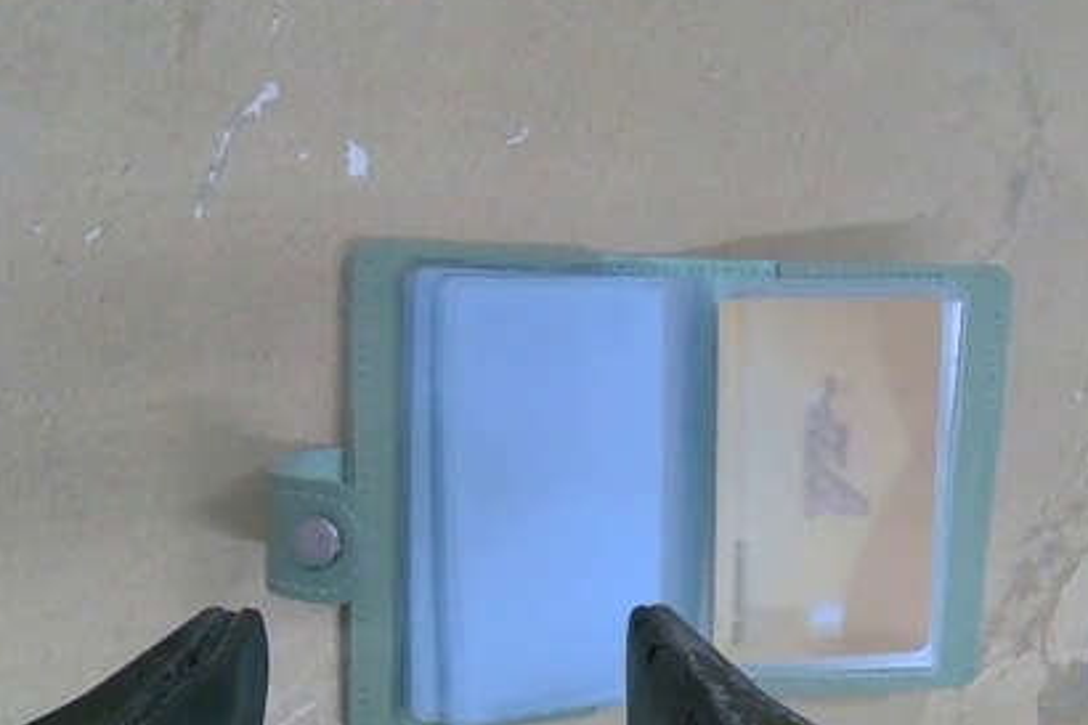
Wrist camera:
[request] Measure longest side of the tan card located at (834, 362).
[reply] Approximately 8.4 centimetres.
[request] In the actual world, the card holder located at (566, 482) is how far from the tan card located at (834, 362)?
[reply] Approximately 7.0 centimetres.
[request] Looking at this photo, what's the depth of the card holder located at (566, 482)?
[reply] Approximately 24.3 centimetres.
